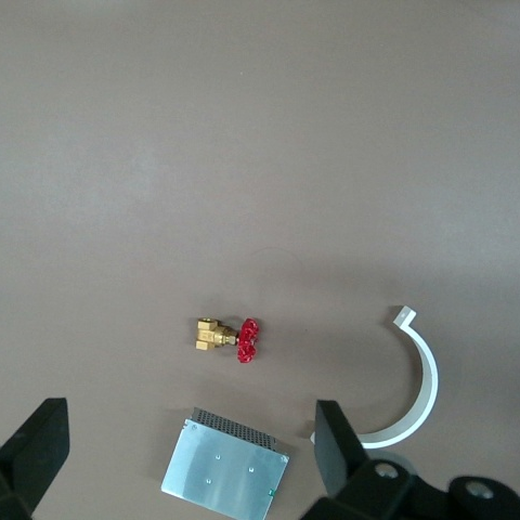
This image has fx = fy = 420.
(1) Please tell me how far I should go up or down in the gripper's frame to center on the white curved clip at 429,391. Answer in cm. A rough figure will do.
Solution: Go 12 centimetres down.
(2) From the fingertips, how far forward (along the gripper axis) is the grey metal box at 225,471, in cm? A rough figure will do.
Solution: 31 centimetres along the approach axis.
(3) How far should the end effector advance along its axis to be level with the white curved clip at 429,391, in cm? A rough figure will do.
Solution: That'd be 32 centimetres.
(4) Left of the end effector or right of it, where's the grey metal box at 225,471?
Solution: The answer is right.
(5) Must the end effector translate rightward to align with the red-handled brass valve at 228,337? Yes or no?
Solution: yes
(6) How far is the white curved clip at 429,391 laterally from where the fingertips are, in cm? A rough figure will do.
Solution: That's 26 centimetres right.
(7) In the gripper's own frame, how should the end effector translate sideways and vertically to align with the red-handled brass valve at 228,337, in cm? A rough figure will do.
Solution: It's 2 centimetres right and 5 centimetres down.
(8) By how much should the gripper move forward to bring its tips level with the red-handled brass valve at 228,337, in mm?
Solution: Something like 329 millimetres.
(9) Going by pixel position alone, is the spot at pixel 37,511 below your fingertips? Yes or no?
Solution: Yes.
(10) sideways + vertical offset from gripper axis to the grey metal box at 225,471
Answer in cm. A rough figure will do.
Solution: It's 2 centimetres right and 21 centimetres down.
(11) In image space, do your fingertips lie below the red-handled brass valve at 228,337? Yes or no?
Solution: Yes.
